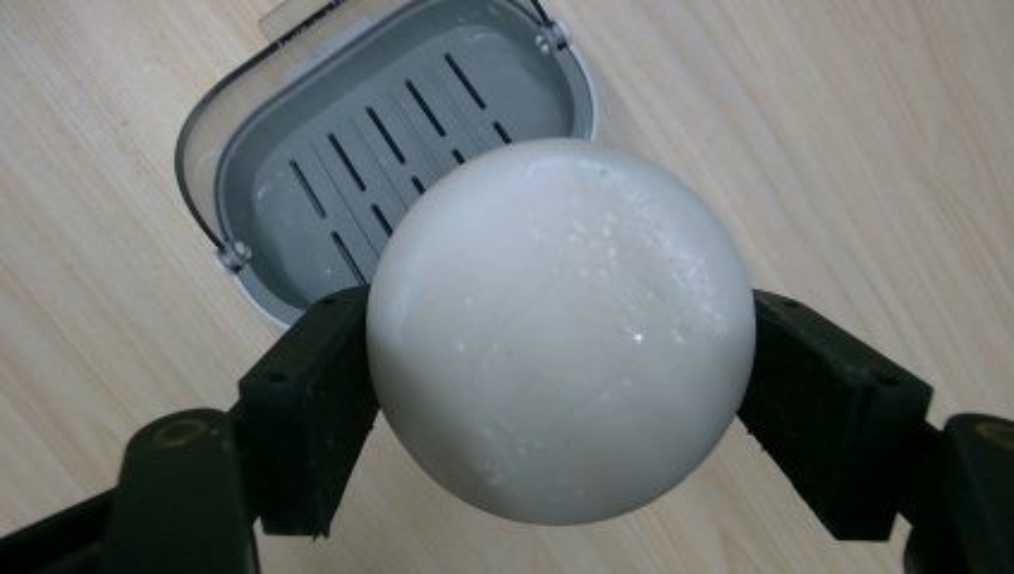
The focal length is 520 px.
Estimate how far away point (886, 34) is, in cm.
21.2
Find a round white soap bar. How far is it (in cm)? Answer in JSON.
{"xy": [560, 321], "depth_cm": 7.2}
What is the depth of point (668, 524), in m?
0.235
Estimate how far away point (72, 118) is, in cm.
20.1
